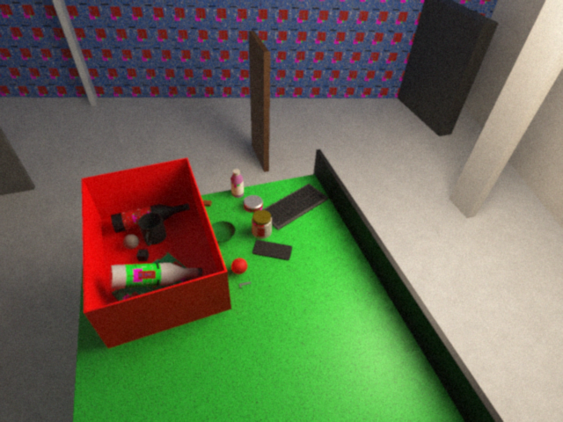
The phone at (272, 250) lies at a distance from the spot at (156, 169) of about 0.57 metres.
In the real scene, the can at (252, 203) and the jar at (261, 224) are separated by 0.18 metres, point to point.
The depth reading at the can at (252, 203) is 1.58 metres.
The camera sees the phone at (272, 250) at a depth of 1.44 metres.
